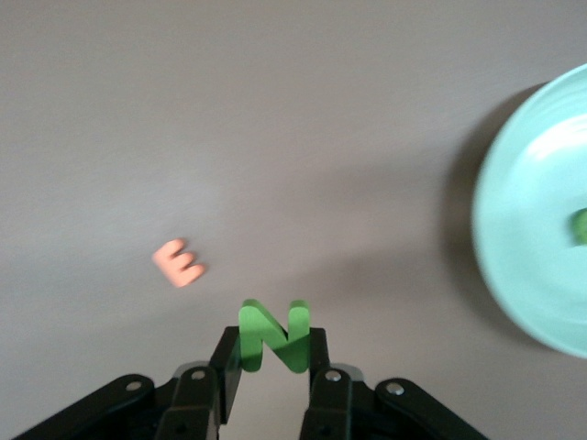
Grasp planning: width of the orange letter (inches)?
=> 1.4 in
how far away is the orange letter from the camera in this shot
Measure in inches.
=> 10.0 in
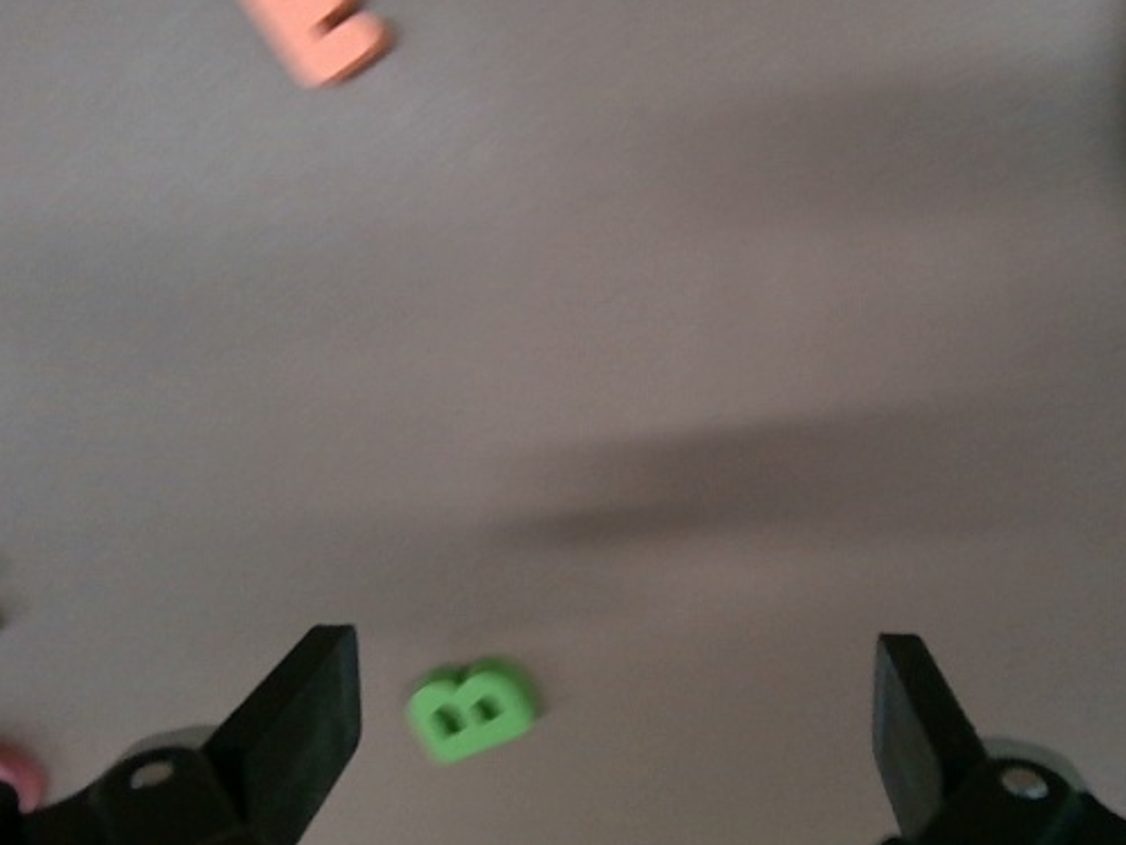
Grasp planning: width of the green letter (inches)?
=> 1.0 in
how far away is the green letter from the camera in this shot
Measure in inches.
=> 9.6 in
